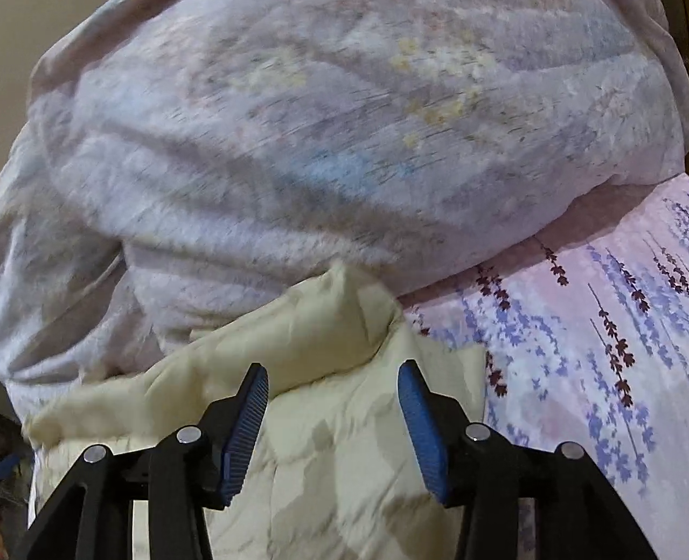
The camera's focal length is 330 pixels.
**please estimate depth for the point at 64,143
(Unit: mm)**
Measured from the camera, the point at 64,143 is 204 mm away.

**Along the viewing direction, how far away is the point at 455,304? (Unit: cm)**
The distance from the camera to the point at 455,304 is 24.0 cm.

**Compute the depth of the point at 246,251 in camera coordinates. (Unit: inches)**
The estimated depth of the point at 246,251 from the camera is 8.5 in.

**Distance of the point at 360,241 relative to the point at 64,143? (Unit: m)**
The point at 64,143 and the point at 360,241 are 0.284 m apart.

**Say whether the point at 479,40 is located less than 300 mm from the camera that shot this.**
yes

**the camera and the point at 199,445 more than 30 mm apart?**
yes

